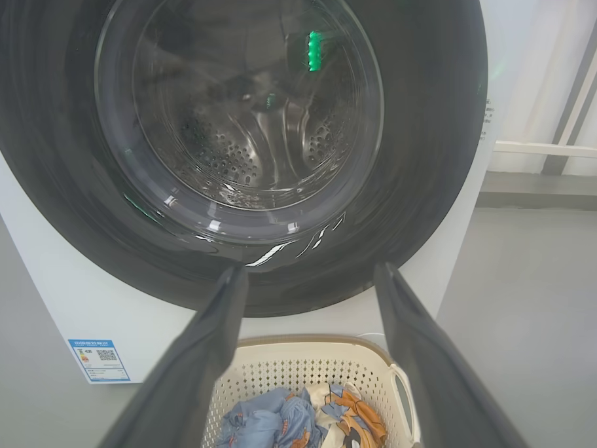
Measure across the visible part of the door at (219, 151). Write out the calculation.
Actual size ≈ 48.1 cm
Endpoints: (1, 151), (474, 151)
Size in the image = 474 - 1 = 473 px
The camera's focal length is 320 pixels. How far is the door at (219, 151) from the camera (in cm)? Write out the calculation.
Depth = focal length · actual size / size in the image = 320 · 48.1 / 473 = 32.5 cm
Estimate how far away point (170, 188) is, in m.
0.405
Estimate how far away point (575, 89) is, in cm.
128.7
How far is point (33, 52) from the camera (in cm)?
27.4
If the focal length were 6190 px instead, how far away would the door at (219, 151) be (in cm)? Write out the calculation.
Depth = focal length · actual size / size in the image = 6190 · 48.1 / 473 = 629.5 cm
